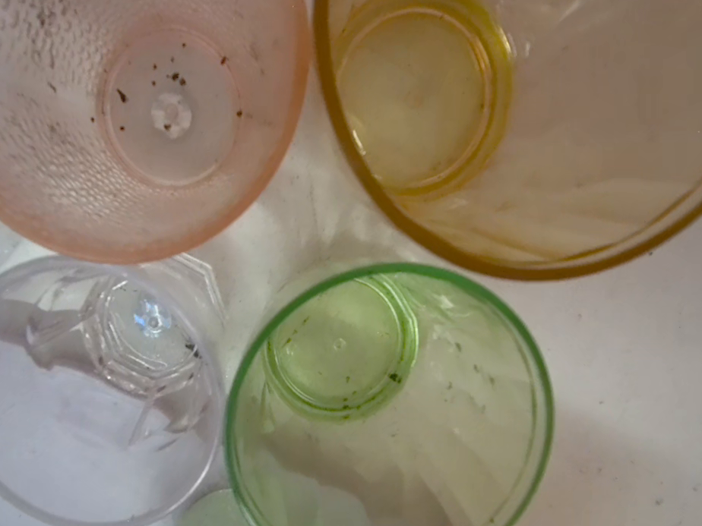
point (379, 357) range from camera	19 cm
point (666, 452) distance from lens	22 cm
point (446, 113) ↔ point (608, 411) distance	12 cm
